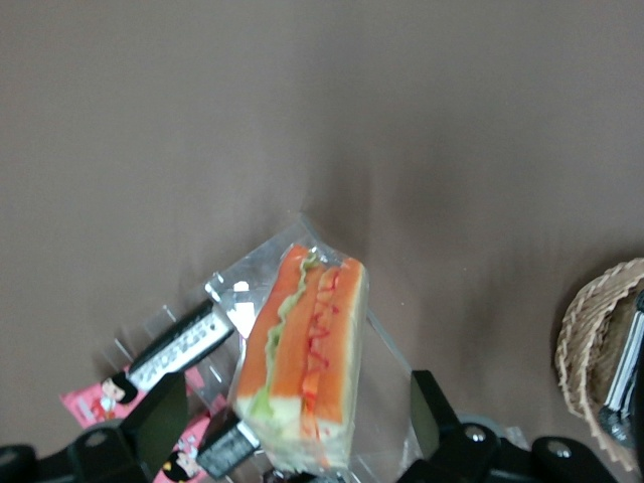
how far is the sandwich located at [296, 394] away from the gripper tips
0.4 in.
